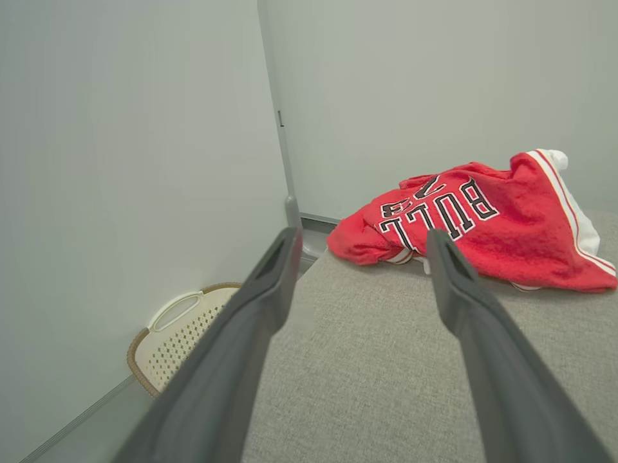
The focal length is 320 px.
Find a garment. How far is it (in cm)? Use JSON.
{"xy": [519, 227], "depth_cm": 29.5}
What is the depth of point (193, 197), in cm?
60.0
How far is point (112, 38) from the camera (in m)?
0.43
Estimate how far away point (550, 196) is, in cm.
29.7
